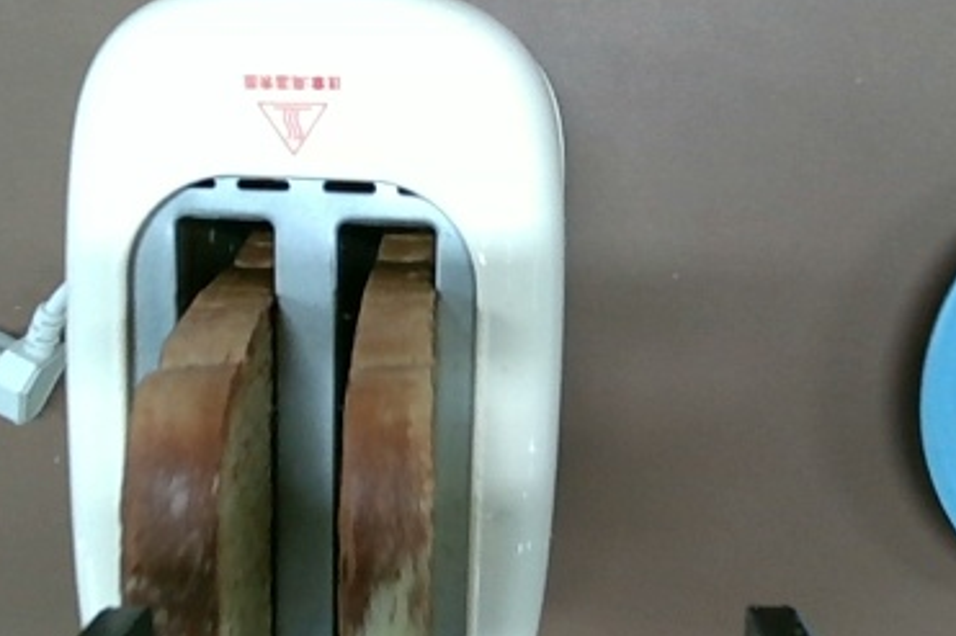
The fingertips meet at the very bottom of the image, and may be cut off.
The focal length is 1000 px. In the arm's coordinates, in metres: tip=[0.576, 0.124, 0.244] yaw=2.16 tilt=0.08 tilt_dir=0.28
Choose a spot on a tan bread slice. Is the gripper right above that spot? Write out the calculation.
Tan bread slice: at (385, 508)
Going straight down, the gripper lands at: (485, 431)
Gap right in the picture ~ -0.016 m
Gap up in the picture ~ 0.006 m (measured parallel to the ground, though from here the point appears below the landing spot)
Picture right, in the arm's axes = (cos(yaw), sin(yaw)) = (cos(2.16), sin(2.16)) = (-0.556, 0.831)
Picture up, in the arm's axes = (-sin(yaw), cos(yaw)) = (-0.831, -0.556)
Move = gap right * picture right + gap up * picture up = -0.016 * (-0.556, 0.831) + 0.006 * (-0.831, -0.556) = (0.004, -0.017) m
New position = tip + move = (0.576, 0.124) + (0.004, -0.017) = (0.580, 0.107) m
Length of the move = sqrt(0.004**2 + (-0.017)**2) = 0.017 m
Lined up (within 0.02 m)? 0.017 < 0.02, so yes
